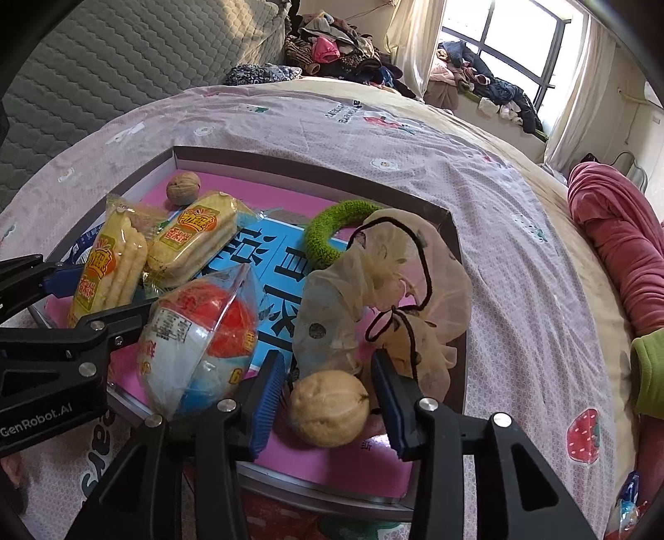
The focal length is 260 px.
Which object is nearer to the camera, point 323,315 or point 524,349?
point 323,315

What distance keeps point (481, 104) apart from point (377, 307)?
2667 mm

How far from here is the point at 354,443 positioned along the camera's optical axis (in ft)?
0.363

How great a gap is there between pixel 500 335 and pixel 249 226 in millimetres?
215

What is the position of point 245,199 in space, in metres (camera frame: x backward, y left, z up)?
(-0.213, 0.077, 0.083)

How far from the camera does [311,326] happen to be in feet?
0.379

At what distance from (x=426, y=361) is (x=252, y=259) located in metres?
0.130

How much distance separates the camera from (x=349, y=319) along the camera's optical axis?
0.113 m

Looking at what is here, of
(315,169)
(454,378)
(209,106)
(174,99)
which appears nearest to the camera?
(454,378)

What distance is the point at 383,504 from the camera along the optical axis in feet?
0.293

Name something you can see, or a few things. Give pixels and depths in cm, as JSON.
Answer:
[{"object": "beige scrunchie", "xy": [386, 274], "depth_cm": 11.6}, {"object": "pale walnut", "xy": [328, 409], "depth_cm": 8.7}]

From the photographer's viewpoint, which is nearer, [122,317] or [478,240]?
[122,317]

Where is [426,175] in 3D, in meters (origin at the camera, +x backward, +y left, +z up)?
(-0.283, -0.123, 0.145)

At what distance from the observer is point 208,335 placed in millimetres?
86

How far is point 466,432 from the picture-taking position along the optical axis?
64mm

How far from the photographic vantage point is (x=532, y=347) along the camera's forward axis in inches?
6.34

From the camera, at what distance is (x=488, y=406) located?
13.0 cm
